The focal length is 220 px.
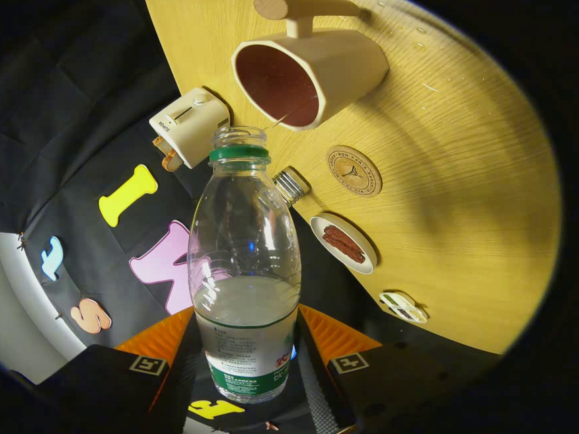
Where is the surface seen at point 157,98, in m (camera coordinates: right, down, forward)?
(-0.584, -0.657, 0.728)

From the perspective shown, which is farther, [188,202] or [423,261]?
[188,202]

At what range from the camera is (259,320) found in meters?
0.092

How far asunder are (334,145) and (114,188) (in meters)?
0.861

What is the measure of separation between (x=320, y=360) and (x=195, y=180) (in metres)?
0.747

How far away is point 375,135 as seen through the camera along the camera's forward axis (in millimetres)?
232

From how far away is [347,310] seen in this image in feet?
2.289

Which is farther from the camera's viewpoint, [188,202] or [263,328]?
[188,202]

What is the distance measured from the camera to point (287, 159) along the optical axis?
18.42 inches

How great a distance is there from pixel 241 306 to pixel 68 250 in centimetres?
112.0

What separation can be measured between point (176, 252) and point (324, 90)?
71.9cm

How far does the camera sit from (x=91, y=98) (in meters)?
0.456

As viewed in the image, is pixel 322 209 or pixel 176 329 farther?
pixel 322 209

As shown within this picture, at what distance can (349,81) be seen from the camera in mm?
115

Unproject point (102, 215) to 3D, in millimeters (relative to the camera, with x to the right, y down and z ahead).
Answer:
(-757, -9, 645)

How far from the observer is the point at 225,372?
0.094m

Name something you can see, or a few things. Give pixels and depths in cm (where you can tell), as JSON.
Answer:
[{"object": "little glass jar", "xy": [291, 185]}, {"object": "wooden table", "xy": [450, 237]}, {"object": "clear plastic bottle", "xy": [245, 263]}, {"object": "round cork coaster", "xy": [354, 170], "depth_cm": 31.7}, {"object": "small white toaster-like appliance", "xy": [189, 126], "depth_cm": 37.6}, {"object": "beige cup", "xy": [308, 72], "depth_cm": 9.3}]

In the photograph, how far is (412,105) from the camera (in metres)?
0.156
